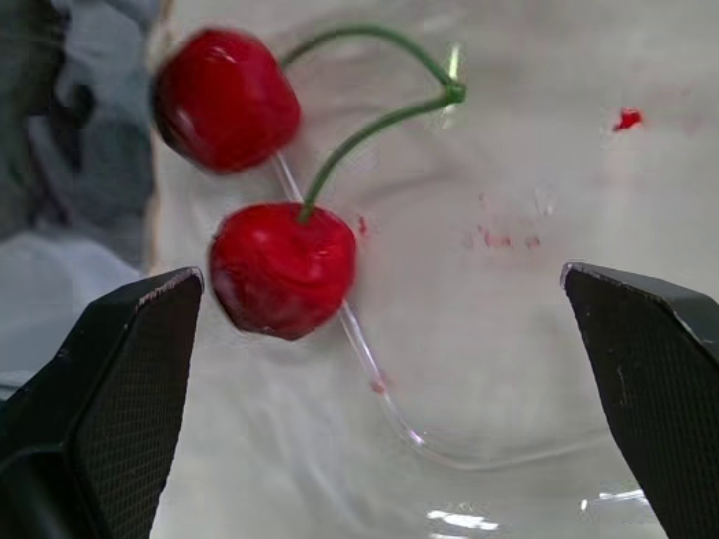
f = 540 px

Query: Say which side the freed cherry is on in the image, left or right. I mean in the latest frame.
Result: left
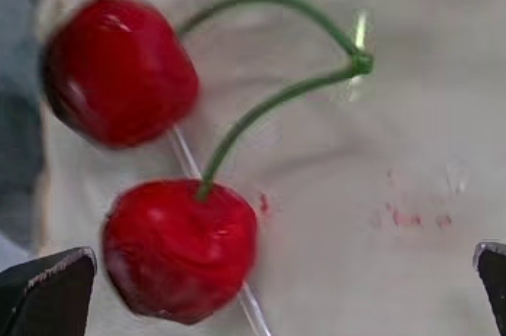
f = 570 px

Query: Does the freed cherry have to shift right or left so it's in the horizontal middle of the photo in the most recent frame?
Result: right
